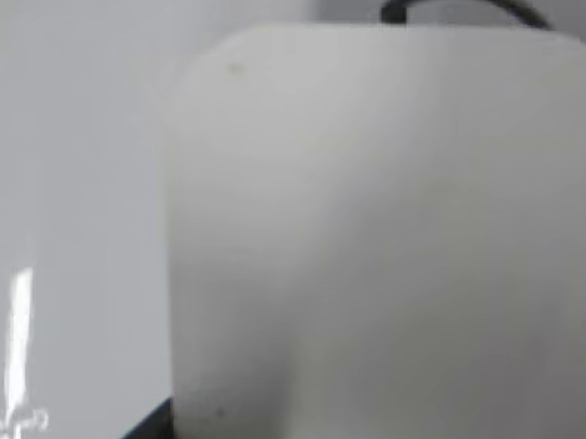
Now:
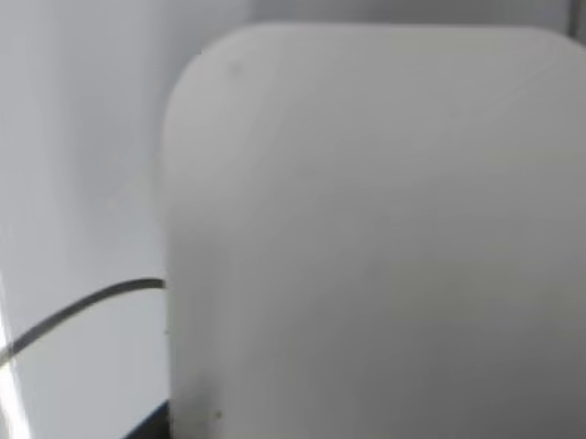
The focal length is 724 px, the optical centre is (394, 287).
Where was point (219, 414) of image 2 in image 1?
moved
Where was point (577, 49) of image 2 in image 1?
moved
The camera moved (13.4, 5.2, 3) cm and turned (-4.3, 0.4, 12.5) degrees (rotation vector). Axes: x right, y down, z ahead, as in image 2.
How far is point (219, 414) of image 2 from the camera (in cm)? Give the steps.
Match in image 1: it moved, so can't triangulate
Depth by eye ≈ 9.8 cm
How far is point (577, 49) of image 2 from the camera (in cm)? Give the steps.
Match in image 1: it moved, so can't triangulate
Depth by eye ≈ 9.2 cm
